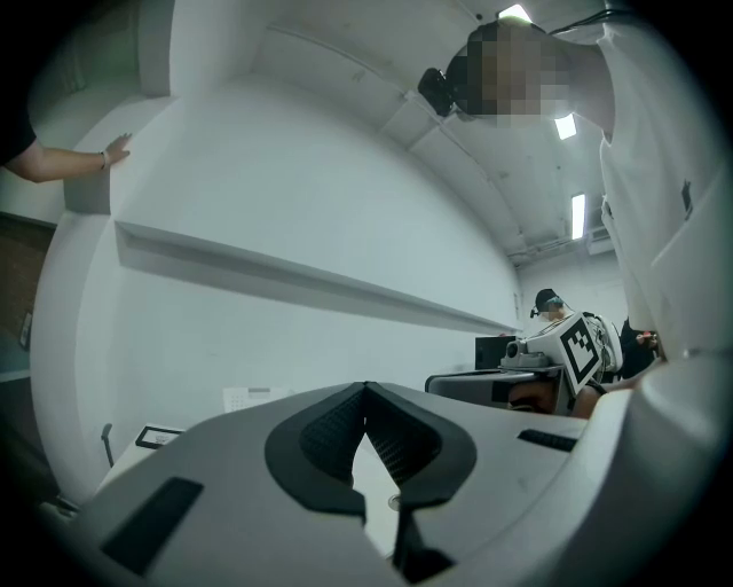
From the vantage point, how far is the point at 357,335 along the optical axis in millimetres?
976

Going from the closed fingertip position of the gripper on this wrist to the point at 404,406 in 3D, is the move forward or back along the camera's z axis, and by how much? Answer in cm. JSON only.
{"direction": "back", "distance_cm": 3.4}

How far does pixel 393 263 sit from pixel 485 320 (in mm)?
1519

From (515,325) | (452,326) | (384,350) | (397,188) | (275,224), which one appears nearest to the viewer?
(275,224)

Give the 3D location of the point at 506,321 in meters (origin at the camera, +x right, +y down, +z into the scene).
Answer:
(2.143, 0.439, 2.206)

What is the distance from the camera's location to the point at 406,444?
6.6cm

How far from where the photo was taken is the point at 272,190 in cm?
68.5

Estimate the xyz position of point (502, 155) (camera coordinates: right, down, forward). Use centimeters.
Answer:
(160.0, -162.4, 140.0)

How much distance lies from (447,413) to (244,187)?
960 millimetres

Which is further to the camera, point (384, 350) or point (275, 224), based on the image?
point (384, 350)

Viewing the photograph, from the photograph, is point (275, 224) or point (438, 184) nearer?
point (275, 224)

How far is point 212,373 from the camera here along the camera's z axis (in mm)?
556

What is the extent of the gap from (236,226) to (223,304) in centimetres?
33.9

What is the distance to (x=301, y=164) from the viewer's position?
2.596 feet

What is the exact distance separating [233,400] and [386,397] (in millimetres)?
651

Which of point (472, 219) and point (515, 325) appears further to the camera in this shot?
point (515, 325)

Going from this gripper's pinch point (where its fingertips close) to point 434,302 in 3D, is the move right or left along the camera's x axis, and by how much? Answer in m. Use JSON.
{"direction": "right", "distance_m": 0.480}

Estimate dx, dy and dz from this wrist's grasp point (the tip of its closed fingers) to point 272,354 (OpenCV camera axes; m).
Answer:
(-0.442, 0.232, 0.605)

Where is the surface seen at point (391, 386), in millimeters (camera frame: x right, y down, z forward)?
(16, 61, 103)

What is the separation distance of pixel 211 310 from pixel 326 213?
0.708 m

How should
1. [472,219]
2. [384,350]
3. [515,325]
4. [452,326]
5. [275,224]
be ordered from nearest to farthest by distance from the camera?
[275,224], [384,350], [452,326], [472,219], [515,325]

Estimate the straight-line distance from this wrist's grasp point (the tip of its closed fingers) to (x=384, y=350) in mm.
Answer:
1006

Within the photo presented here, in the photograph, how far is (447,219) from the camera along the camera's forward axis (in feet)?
5.174

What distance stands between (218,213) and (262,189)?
0.232m

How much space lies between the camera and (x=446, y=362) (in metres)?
1.401

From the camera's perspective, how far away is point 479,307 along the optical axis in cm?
162.8

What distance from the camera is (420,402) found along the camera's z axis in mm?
78
